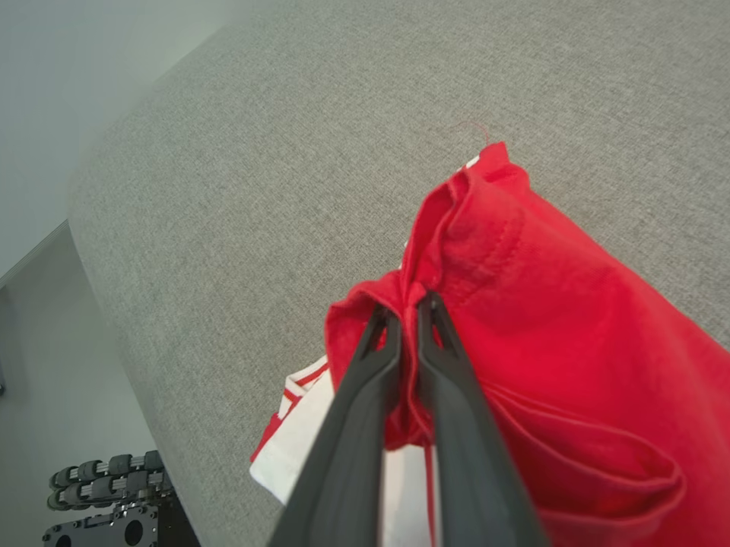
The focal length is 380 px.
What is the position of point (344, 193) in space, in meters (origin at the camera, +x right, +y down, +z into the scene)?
(-0.011, -0.045, 0.210)

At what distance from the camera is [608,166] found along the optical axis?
0.16 metres

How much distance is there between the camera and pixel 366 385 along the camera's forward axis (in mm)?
72

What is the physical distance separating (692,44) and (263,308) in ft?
0.88

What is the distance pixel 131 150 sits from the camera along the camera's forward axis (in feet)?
1.01

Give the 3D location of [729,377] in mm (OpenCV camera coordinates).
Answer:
(122, 35, 113)

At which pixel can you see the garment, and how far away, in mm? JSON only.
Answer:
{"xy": [593, 343], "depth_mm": 124}

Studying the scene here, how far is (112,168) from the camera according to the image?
309mm

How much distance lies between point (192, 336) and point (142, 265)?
7.4cm

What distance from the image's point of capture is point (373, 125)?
0.730 feet

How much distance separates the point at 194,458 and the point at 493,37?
292 mm

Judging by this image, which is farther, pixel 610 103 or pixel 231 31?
pixel 231 31

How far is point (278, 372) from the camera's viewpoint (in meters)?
0.18

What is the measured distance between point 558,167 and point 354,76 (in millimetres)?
148

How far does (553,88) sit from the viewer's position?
19.2 cm

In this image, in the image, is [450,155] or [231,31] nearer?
[450,155]

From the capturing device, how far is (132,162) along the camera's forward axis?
0.985 feet
